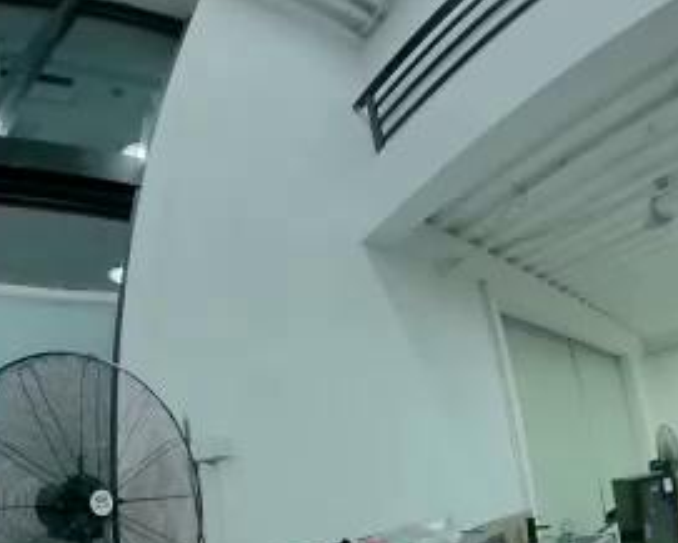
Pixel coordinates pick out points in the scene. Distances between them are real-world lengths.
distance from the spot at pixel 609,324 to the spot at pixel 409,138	3.87 m
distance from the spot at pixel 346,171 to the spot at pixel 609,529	4.13 m
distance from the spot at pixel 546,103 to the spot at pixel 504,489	2.07 m
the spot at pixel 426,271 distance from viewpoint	2.47 m
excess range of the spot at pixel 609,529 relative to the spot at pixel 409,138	0.62 m
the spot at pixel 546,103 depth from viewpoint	1.48 m
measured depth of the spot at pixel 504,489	1.91 m
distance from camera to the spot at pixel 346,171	2.50 m
